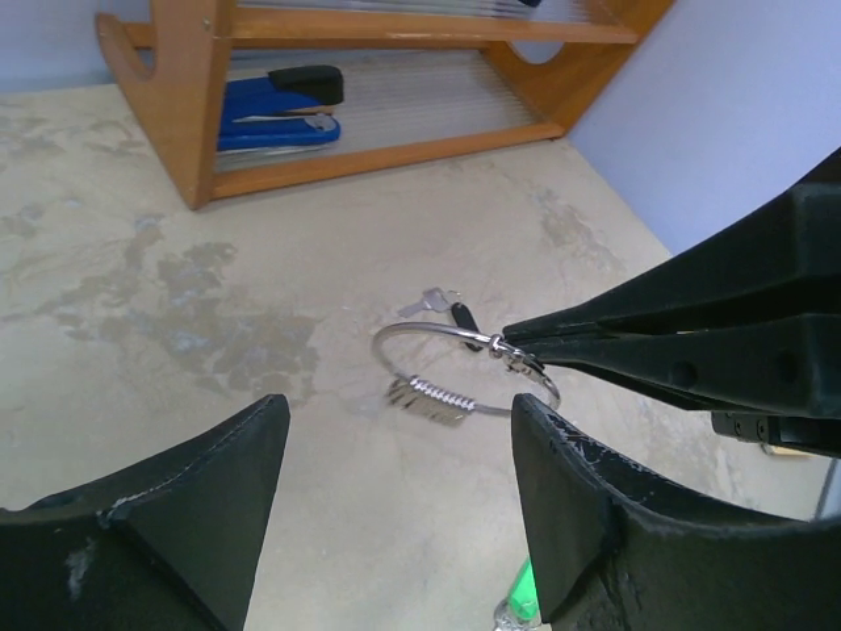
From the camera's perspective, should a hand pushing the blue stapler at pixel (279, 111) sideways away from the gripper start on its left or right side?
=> Right
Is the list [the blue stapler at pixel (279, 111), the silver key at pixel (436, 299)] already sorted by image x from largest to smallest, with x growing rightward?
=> No
